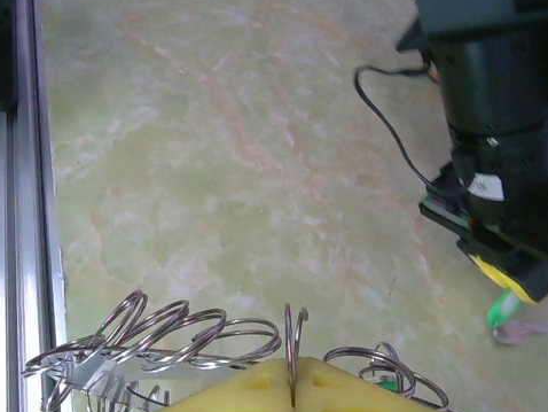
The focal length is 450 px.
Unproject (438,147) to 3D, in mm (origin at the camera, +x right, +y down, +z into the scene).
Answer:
(154, -55, 413)

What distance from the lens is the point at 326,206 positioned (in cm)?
35.9

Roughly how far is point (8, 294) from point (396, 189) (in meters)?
0.298

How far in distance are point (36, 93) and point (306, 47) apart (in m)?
0.258

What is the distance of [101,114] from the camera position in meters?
0.375

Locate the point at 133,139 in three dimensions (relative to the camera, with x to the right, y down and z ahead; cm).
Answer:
(-11.4, -5.4, 36.6)

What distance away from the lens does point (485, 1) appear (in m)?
0.160

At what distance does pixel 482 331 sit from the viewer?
1.052 feet

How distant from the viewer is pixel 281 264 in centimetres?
32.6

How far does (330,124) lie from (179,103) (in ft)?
0.447

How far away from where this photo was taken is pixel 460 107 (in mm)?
208

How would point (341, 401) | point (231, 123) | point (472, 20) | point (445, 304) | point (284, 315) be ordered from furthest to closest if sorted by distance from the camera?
point (231, 123), point (445, 304), point (284, 315), point (472, 20), point (341, 401)

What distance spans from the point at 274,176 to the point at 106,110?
153 mm

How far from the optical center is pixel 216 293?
307 millimetres

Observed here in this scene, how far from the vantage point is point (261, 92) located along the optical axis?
41.7cm

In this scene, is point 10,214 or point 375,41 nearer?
point 10,214

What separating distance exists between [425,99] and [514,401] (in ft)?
0.930

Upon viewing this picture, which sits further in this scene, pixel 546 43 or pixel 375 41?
pixel 375 41

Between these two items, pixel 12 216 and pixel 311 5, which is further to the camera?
pixel 311 5

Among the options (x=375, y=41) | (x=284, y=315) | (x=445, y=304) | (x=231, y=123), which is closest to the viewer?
(x=284, y=315)

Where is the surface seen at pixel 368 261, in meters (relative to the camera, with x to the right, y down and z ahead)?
(0.072, 0.042, 0.338)

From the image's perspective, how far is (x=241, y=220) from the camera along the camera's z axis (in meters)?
0.340

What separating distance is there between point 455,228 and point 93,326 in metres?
0.235
